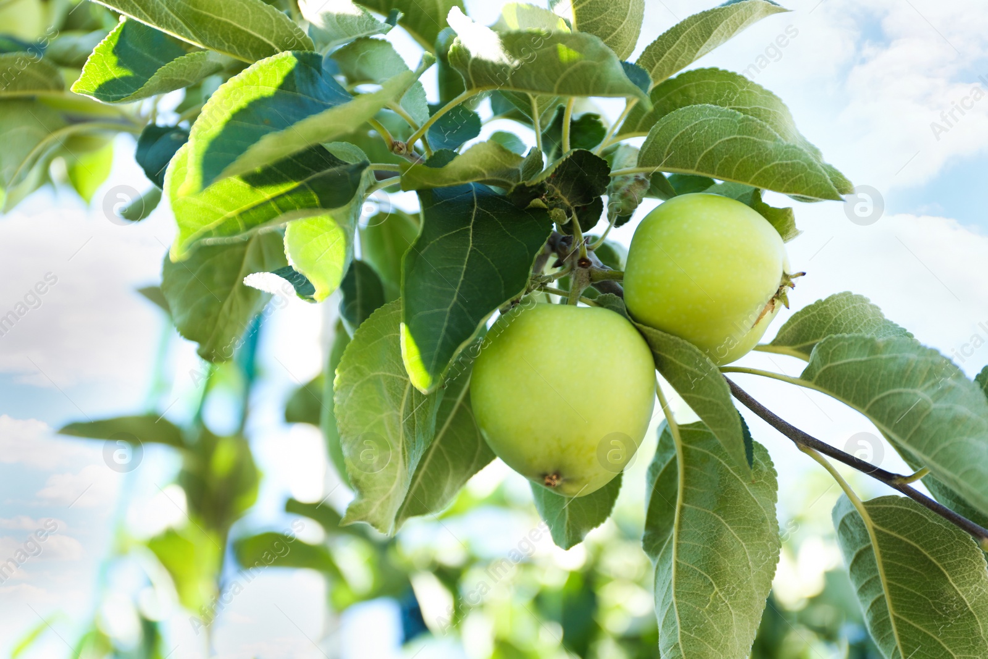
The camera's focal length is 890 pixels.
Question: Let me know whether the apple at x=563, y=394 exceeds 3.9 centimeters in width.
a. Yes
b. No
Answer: a

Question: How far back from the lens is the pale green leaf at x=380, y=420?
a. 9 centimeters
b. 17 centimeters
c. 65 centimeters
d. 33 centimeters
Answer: d

